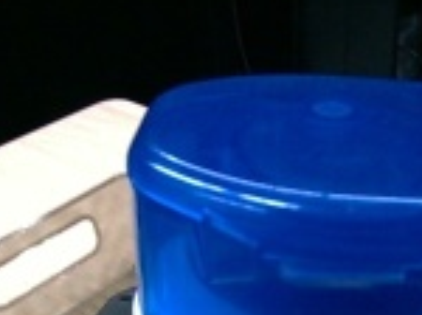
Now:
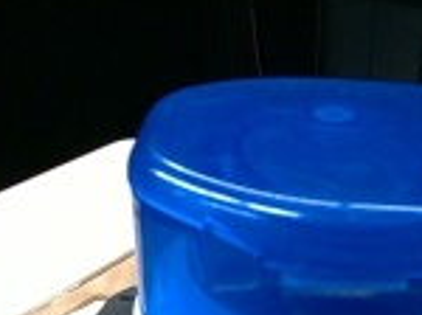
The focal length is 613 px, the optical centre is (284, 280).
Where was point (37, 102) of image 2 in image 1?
[26, 76]
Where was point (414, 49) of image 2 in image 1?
[389, 15]
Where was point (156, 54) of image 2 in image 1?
[139, 28]
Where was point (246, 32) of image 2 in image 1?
[226, 4]
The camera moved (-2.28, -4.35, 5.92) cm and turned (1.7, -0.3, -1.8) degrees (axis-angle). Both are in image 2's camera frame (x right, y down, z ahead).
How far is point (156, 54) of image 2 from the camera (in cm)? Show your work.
In image 1: (139, 28)
Lens distortion: small
Corrected for the turn = (139, 28) rotated by (-1.7, 0.3, 1.8) degrees = (152, 45)
Shift in y = 45 - 54 = -9 px, too small to triangulate
Estimated depth ~ 127.3 cm
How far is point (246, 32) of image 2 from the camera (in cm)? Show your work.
In image 1: (226, 4)
Lens distortion: small
Corrected for the turn = (226, 4) rotated by (-1.7, 0.3, 1.8) degrees = (238, 24)
Shift in x = 238 - 246 = -8 px, too small to triangulate
Estimated depth ~ 133.9 cm
